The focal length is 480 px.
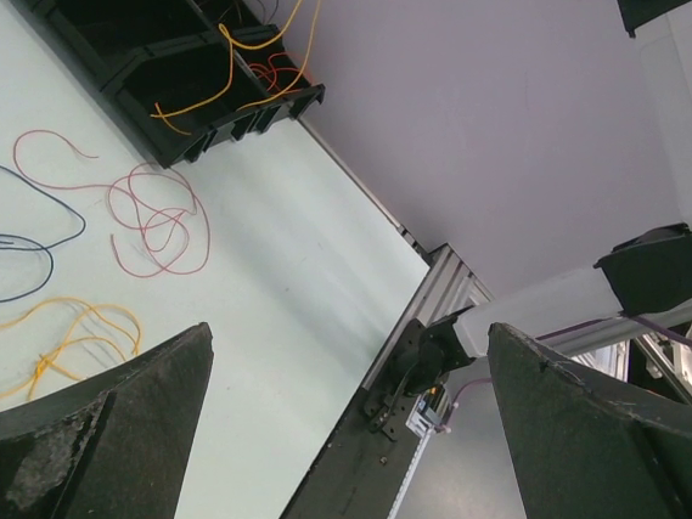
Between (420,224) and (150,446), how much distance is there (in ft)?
2.768

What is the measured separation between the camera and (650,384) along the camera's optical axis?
4.197 ft

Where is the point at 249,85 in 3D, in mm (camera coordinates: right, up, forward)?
(-136, 246, 682)

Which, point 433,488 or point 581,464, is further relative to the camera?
point 433,488

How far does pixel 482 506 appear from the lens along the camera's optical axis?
0.682 meters

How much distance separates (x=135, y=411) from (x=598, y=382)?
3.78 inches

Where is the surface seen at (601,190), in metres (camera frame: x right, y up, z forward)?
(0.399, 0.108, 0.735)

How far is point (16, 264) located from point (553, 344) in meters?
0.861

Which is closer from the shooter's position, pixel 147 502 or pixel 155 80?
pixel 147 502

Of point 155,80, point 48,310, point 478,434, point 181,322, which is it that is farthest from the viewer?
point 478,434

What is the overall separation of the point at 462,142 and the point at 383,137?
5.57 inches

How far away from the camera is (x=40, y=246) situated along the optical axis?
19.20 inches

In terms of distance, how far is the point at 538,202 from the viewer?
79.2 centimetres

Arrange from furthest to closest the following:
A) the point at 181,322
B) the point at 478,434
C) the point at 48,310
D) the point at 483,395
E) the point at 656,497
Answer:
the point at 483,395, the point at 478,434, the point at 181,322, the point at 48,310, the point at 656,497

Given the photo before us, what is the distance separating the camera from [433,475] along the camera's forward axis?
65.4 centimetres

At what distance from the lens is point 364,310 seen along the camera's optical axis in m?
0.722

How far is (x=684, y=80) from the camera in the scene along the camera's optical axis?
1.253ft

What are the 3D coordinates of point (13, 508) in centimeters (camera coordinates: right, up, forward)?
(-4.5, -3.4, 6.3)

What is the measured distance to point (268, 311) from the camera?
2.033 ft

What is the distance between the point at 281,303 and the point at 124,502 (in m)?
0.547

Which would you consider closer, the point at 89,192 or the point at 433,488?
the point at 89,192

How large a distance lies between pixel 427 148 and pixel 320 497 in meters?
0.575

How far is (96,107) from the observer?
0.605 metres
